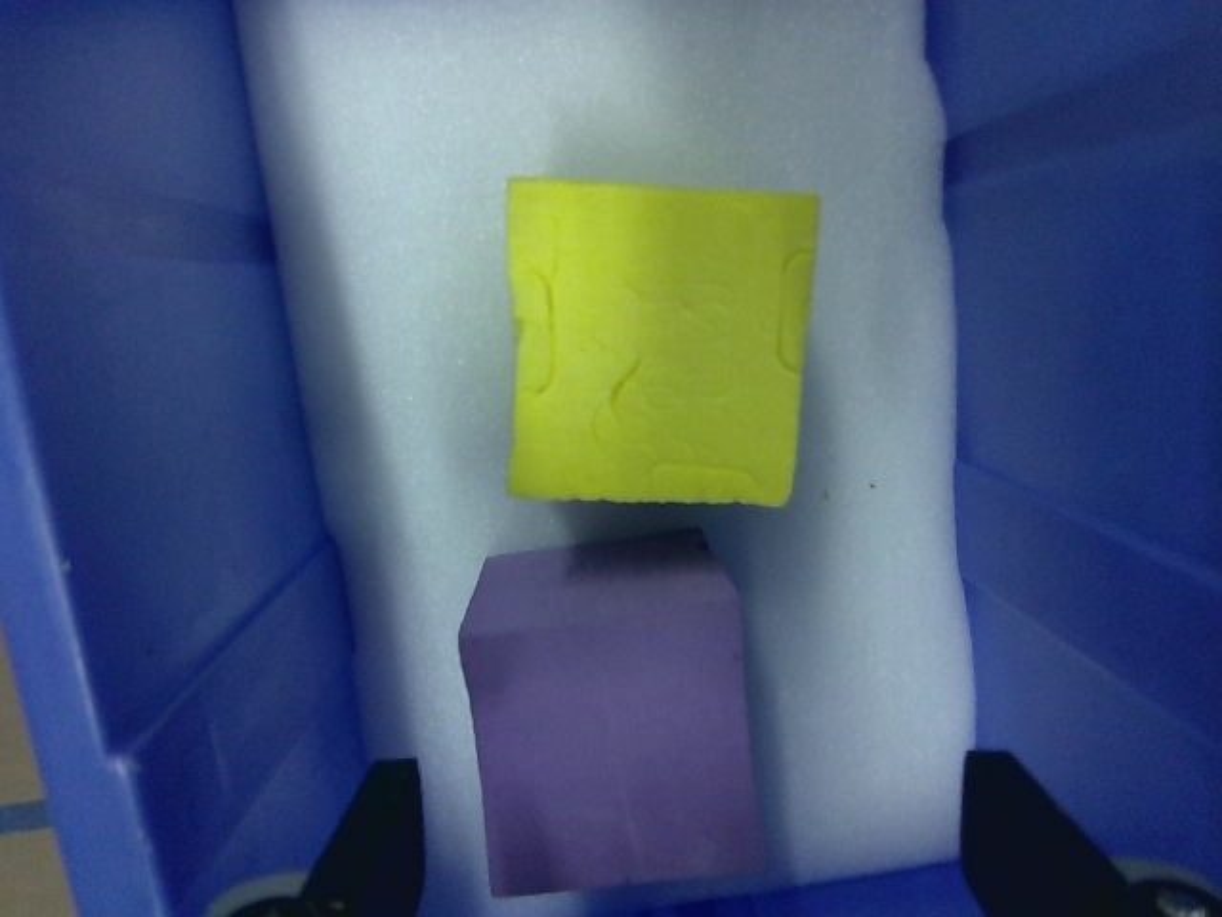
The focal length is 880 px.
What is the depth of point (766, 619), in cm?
24.6
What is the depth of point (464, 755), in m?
0.248
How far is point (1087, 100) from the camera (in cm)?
16.5
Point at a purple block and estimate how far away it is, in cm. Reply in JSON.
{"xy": [600, 648], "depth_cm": 18.0}
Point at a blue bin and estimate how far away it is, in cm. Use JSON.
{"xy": [176, 621], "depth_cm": 15.8}
